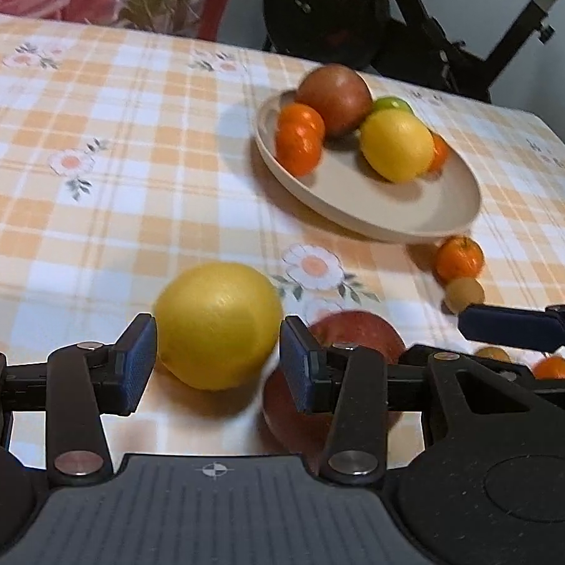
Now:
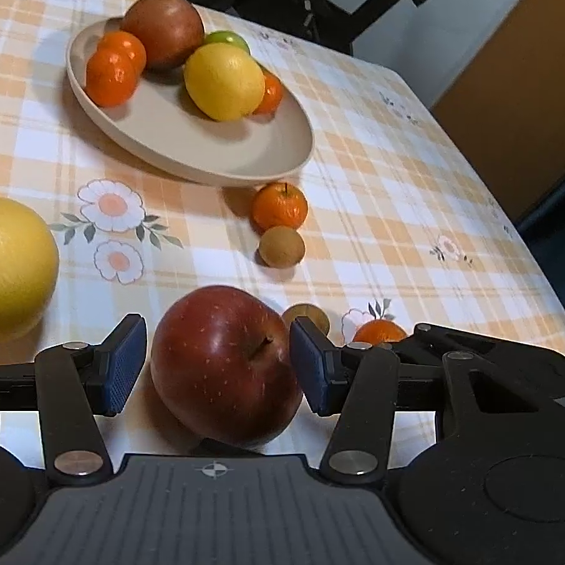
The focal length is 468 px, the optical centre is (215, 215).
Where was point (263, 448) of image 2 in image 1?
hidden
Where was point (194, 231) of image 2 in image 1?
[387, 286]
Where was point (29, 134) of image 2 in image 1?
[230, 204]
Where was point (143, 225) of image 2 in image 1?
[343, 283]
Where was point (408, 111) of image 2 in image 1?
[554, 154]
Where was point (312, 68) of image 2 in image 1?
[465, 122]
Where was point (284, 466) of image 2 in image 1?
on the gripper
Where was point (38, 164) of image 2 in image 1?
[243, 232]
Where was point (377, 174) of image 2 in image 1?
[536, 220]
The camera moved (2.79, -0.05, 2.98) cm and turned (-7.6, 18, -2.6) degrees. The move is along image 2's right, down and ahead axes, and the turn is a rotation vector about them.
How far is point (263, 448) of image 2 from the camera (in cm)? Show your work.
Match in image 1: hidden, so can't triangulate
Depth: about 20.1 cm
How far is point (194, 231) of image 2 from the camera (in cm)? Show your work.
Match in image 1: (387, 286)
Lens distortion: too large to triangulate
Depth: about 27.6 cm
